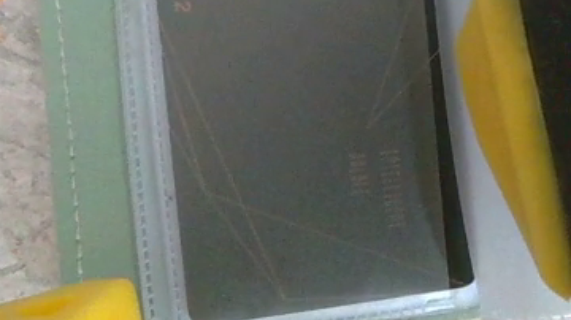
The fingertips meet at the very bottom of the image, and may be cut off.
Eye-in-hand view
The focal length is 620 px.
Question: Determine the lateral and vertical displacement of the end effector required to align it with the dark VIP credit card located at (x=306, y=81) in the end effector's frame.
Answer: Left: 0.01 m; up: 0.02 m.

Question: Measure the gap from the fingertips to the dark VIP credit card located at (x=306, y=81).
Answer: About 0.04 m.

